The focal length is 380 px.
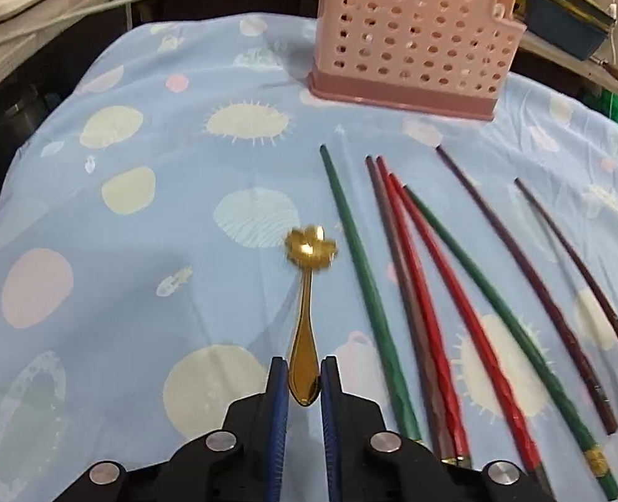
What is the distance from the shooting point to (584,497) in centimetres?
12.9

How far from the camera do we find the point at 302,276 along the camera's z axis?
19.5 cm

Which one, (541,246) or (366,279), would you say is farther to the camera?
(541,246)

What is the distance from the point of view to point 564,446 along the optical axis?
0.148 meters

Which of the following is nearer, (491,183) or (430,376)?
(430,376)

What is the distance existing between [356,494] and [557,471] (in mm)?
151

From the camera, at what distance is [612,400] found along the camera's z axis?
16.5 centimetres

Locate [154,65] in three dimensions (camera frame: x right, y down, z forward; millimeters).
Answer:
(-143, -175, 309)

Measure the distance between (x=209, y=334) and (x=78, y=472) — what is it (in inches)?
3.45

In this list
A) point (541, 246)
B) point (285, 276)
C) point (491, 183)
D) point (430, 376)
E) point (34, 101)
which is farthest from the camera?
point (34, 101)

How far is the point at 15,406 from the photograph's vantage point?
0.408ft

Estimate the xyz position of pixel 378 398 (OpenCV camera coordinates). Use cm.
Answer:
(3.1, 6.5, 16.0)

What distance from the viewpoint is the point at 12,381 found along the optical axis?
131 mm

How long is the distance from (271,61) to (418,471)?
14.70 inches

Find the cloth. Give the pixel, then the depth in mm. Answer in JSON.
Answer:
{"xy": [54, 213], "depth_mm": 196}

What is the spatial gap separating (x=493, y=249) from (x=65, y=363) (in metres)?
0.249

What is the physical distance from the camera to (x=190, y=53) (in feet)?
1.071

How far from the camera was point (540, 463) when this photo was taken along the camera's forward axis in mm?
138

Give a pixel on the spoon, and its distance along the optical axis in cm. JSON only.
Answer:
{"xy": [306, 300], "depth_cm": 18.4}

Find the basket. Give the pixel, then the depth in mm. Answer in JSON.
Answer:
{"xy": [412, 38], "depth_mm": 273}
